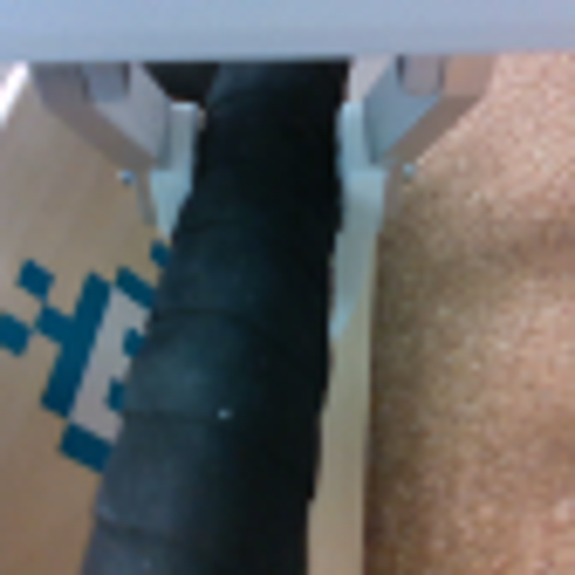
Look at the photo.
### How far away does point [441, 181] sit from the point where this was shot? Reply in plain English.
Around 323 mm.

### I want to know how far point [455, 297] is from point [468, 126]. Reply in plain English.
Straight line: 94 mm.

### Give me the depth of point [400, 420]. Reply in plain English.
That's 265 mm.

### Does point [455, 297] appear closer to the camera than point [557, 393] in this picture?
no

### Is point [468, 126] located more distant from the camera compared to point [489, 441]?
yes

